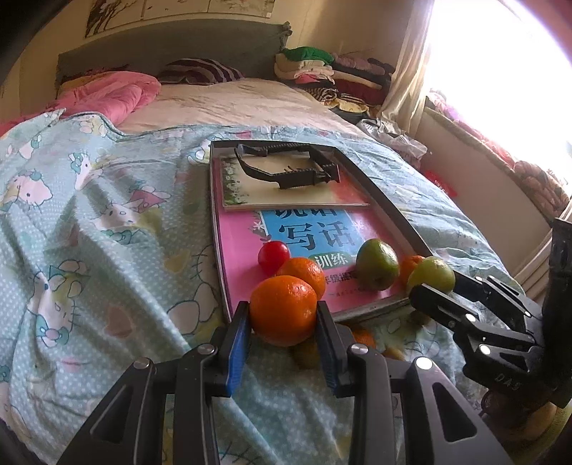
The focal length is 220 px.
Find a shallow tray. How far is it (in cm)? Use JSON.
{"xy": [390, 210], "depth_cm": 27.3}
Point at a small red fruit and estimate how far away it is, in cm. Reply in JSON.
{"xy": [274, 255], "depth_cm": 18.0}
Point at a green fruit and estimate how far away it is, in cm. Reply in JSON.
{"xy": [377, 265], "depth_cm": 18.3}
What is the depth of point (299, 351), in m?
0.151
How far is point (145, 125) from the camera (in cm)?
41.5
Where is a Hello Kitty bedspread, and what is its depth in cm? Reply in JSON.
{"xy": [107, 228], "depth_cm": 18.6}
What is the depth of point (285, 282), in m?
0.110
